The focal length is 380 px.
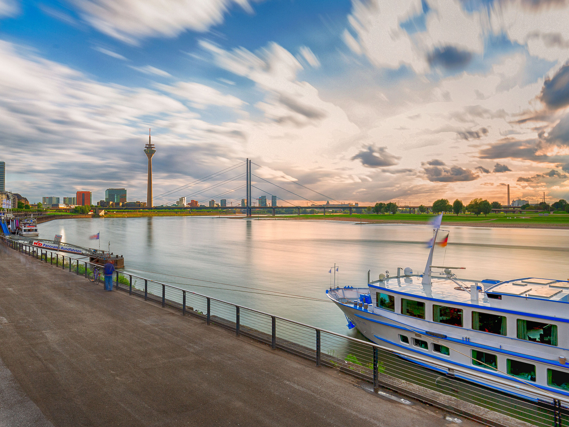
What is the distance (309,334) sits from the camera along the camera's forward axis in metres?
19.8

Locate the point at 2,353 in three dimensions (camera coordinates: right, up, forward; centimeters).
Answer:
(-668, -332, 819)

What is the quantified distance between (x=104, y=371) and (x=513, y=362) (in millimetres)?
13047

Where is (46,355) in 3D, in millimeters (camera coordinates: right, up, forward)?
(-5610, -3337, 8245)

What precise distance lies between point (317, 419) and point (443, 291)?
11.6 metres

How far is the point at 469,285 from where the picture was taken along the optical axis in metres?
17.2

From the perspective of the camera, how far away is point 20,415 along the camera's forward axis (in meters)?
5.76

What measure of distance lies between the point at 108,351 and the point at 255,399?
4.19 m

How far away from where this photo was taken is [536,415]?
1274 cm

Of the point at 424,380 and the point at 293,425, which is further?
the point at 424,380

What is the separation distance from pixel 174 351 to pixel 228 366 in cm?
161

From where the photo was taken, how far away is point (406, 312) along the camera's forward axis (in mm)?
15842

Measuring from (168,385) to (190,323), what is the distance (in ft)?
14.0

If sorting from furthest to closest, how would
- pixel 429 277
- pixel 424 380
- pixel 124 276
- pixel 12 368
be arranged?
1. pixel 124 276
2. pixel 429 277
3. pixel 424 380
4. pixel 12 368

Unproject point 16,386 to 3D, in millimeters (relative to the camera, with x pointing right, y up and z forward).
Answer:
(-5163, -3338, 6677)

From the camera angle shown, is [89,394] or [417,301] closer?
[89,394]

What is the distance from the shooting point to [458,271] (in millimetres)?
45182

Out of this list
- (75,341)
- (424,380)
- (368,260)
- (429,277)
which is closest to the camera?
(75,341)

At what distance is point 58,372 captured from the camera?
7365 mm

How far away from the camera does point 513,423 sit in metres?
6.38

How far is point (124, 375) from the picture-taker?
24.4 feet

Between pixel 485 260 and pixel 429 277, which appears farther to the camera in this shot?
pixel 485 260

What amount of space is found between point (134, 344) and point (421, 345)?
11345mm
